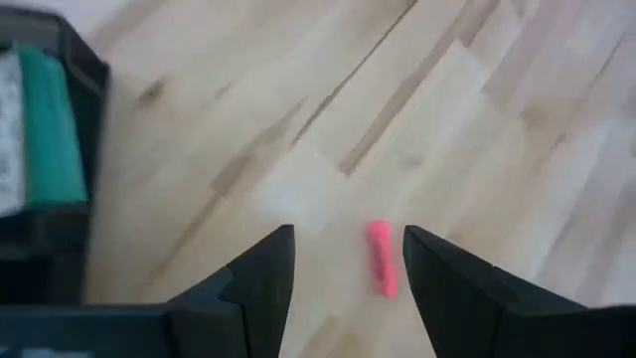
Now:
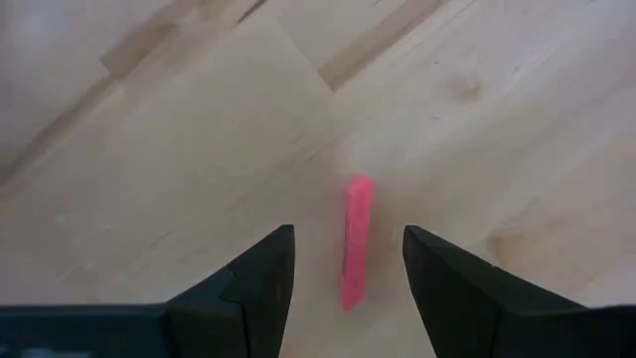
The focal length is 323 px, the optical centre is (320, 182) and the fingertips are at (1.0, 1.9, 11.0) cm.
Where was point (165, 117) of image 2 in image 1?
[255, 212]
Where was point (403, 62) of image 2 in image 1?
[382, 151]
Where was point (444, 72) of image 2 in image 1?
[402, 153]
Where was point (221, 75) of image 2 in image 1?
[285, 179]
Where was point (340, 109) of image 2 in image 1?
[354, 185]
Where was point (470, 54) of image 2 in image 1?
[413, 141]
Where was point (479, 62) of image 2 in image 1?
[418, 144]
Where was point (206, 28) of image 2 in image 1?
[273, 153]
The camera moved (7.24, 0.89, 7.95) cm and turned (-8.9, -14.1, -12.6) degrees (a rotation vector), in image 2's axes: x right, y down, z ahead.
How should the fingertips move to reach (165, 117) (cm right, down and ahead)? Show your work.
Same point in image 1: (255, 212)
Lens distortion: small
Without the rotation = (255, 212) rotated by (8.9, 14.1, 12.6) degrees = (336, 156)
Disparity in x = 336 − 165 = 171 px
Pixels from centre = 336 − 320 = 16 px
Depth = (focal length × move right − pixels from centre × move ahead) ÷ disparity = (323 × 7.24 − 16 × 7.95) ÷ 171 = (2338.52 − 127.2) ÷ 171 = 2211.32 ÷ 171 = 12.9 cm
Right of the camera = (x − centre x) × depth ÷ focal length = (165 − 320) × 12.9 ÷ 323 = -6.2 cm
Down from the camera = (y − centre y) × depth ÷ focal length = (117 − 182) × 12.9 ÷ 323 = -2.6 cm
From the fingertips = (right, down, depth) − fingertips = (-6.2, -2.6, 12.9) − (1.0, 1.9, 11.0) = (-7.2, -4.5, 1.9) cm
Between the fingers? no
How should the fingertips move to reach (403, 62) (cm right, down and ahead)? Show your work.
Same point in image 1: (382, 151)
Lens distortion: small
Without the rotation = (382, 151) rotated by (8.9, 14.1, 12.6) degrees = (485, 120)
Disparity in x = 485 − 403 = 82 px
Pixels from centre = 485 − 320 = 165 px
Depth = (focal length × move right − pixels from centre × move ahead) ÷ disparity = (323 × 7.24 − 165 × 7.95) ÷ 82 = (2338.52 − 1311.75) ÷ 82 = 1026.77 ÷ 82 = 12.5 cm
Right of the camera = (x − centre x) × depth ÷ focal length = (403 − 320) × 12.5 ÷ 323 = 3.2 cm
Down from the camera = (y − centre y) × depth ÷ focal length = (62 − 182) × 12.5 ÷ 323 = -4.6 cm
From the fingertips = (right, down, depth) − fingertips = (3.2, -4.6, 12.5) − (1.0, 1.9, 11.0) = (2.2, -6.5, 1.5) cm
Between the fingers? no
